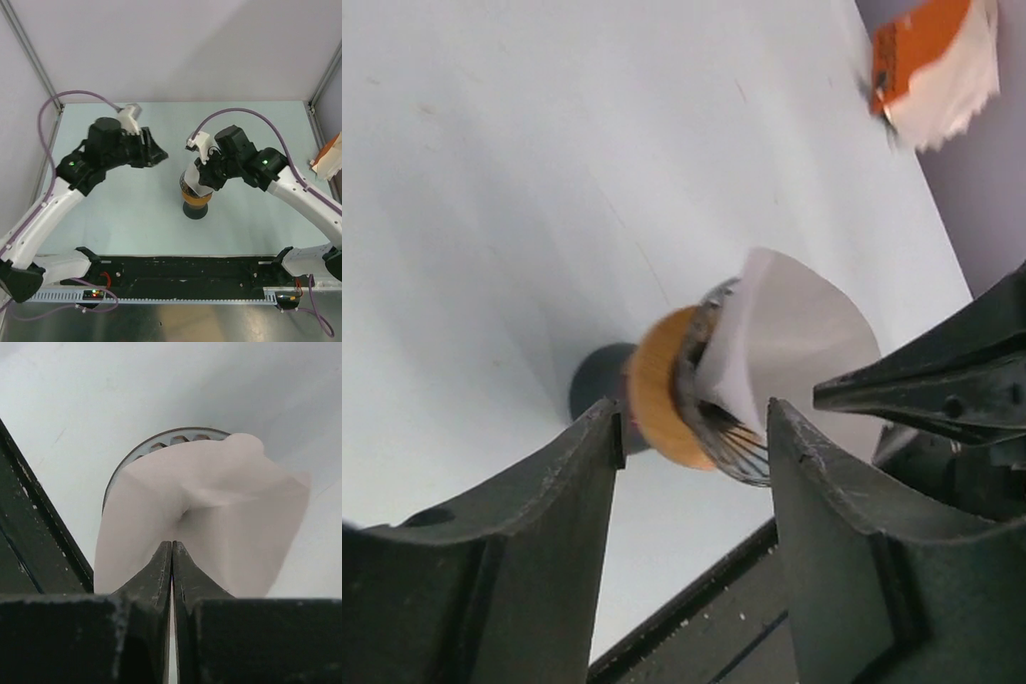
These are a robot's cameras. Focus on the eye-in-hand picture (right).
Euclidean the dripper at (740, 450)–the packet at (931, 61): 22.8 in
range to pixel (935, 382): 8.5 in
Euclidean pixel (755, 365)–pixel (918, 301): 19.0 in
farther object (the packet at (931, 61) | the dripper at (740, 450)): the packet
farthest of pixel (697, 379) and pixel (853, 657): pixel (697, 379)
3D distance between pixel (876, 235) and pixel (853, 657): 25.1 in
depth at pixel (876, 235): 25.7 in
